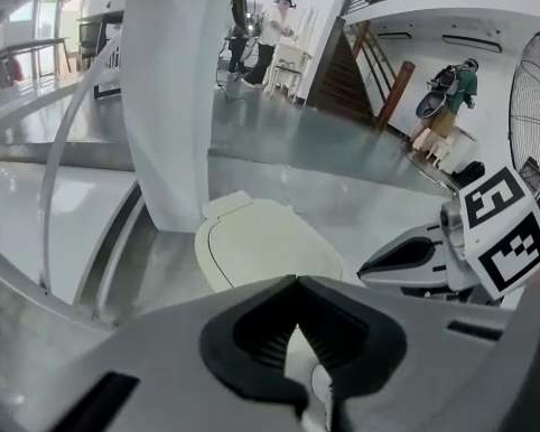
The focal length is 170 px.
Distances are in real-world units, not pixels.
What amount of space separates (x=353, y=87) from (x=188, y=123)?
3.328 m

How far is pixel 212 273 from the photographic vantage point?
259 millimetres

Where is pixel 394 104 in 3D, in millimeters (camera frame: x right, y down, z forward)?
(1984, -1776, 1896)

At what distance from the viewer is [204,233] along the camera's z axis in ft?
0.995

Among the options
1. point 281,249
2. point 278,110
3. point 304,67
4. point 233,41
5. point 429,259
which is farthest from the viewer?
point 233,41

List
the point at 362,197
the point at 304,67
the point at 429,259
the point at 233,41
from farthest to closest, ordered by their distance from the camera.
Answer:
1. the point at 233,41
2. the point at 304,67
3. the point at 362,197
4. the point at 429,259

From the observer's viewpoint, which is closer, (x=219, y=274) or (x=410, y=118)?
(x=219, y=274)

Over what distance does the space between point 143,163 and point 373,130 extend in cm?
286.9

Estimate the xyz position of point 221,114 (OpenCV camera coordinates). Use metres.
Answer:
(-0.361, -0.698, 1.049)

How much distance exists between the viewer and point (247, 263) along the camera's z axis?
275mm

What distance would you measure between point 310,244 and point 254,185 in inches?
20.72

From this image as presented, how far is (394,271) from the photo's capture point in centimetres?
15.1

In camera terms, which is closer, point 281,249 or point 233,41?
point 281,249

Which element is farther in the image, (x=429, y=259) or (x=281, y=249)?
(x=281, y=249)

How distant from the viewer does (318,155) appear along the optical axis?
88.9cm

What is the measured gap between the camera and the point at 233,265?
26.8cm

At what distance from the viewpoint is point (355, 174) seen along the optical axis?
2.723 feet

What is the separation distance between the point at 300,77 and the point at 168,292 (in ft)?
8.561

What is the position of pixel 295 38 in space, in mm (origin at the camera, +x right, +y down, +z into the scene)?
(323, -3031, 1942)

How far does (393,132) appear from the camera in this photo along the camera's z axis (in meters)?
2.968

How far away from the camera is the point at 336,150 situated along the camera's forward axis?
102.1 centimetres

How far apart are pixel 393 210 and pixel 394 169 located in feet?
1.171

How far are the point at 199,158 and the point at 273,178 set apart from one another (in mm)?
342
